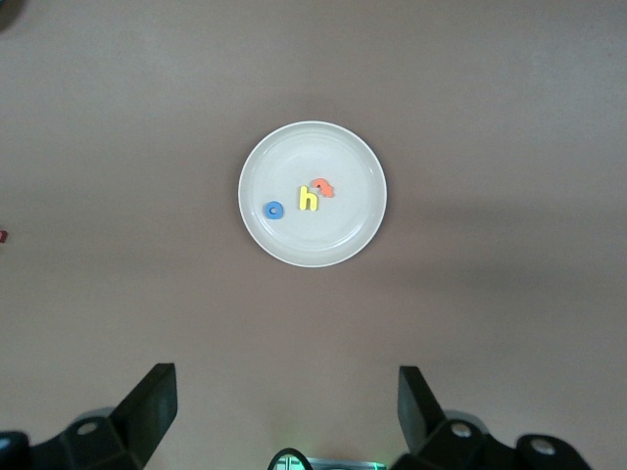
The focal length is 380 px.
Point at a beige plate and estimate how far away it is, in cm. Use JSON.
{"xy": [344, 165], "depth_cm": 51.2}
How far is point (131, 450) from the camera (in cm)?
11.4
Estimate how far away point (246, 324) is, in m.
0.598
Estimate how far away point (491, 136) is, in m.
0.500
